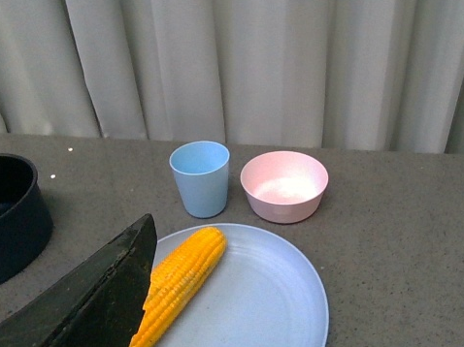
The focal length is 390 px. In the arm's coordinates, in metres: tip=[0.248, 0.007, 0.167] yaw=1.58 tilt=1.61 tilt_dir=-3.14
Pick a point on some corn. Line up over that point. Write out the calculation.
Corn: pixel (179, 277)
Where the gripper would land: below the image
Error right in the image ~ -0.109 m
Error up in the image ~ 0.195 m
Image right, in the arm's axes = (cos(yaw), sin(yaw)) = (cos(1.58), sin(1.58)) = (-0.009, 1.000)
Image up, in the arm's axes = (-sin(yaw), cos(yaw)) = (-1.000, -0.009)
Move = error right * image right + error up * image up = -0.109 * (-0.009, 1.000) + 0.195 * (-1.000, -0.009) = (-0.194, -0.111) m
Target = tip + move = (0.248, 0.007) + (-0.194, -0.111) = (0.054, -0.104) m
Length of the move = sqrt((-0.194)**2 + (-0.111)**2) = 0.224 m
Lined up already (within 0.02 m)? 0.224 >= 0.02, so no
